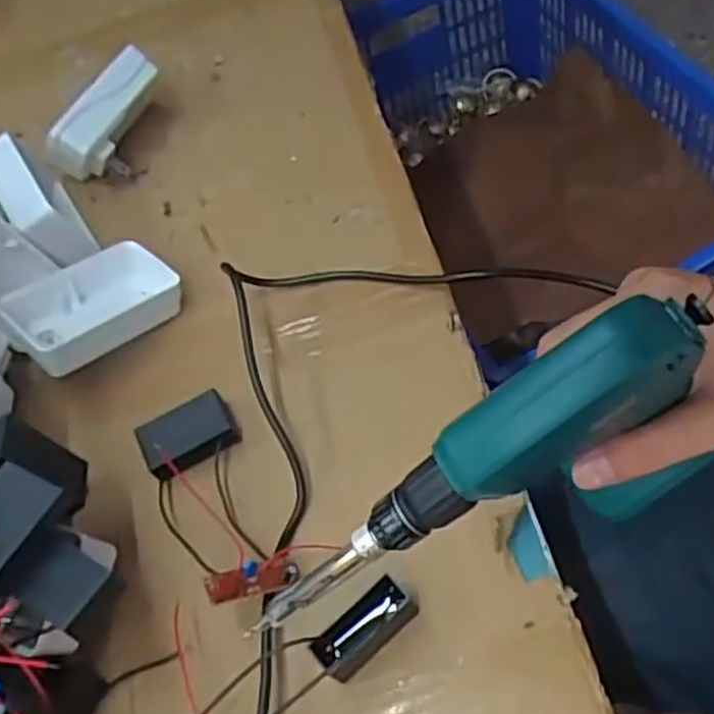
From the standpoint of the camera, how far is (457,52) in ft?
4.174

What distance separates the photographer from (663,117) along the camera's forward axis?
107.5cm

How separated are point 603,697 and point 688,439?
0.125 m

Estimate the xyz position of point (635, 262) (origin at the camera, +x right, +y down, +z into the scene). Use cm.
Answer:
(40.7, -13.8, 111.1)

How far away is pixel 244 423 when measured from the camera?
452 millimetres

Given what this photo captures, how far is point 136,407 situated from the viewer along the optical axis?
462 mm

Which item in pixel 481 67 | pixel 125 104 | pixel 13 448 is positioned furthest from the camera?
pixel 481 67

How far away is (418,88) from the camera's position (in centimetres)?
126.7

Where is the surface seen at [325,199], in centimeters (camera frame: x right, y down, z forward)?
(-1.9, -10.2, 51.3)

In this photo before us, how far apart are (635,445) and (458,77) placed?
1.147 metres

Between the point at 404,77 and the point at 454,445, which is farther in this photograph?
the point at 404,77

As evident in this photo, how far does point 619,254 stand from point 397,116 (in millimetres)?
444

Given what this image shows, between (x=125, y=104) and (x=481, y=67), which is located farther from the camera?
(x=481, y=67)

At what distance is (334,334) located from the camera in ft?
1.514

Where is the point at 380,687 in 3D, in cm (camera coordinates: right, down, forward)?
(1.2, 14.9, 35.7)

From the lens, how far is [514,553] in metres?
0.372

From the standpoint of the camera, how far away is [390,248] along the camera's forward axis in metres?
0.480

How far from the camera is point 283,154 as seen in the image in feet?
1.782

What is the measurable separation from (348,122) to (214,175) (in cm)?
9.8

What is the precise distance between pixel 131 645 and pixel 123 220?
0.909 feet

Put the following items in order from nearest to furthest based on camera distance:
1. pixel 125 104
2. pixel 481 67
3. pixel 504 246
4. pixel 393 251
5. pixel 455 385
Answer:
pixel 455 385 < pixel 393 251 < pixel 125 104 < pixel 504 246 < pixel 481 67

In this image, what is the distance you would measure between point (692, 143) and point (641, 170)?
8.8cm

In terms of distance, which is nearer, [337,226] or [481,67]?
[337,226]
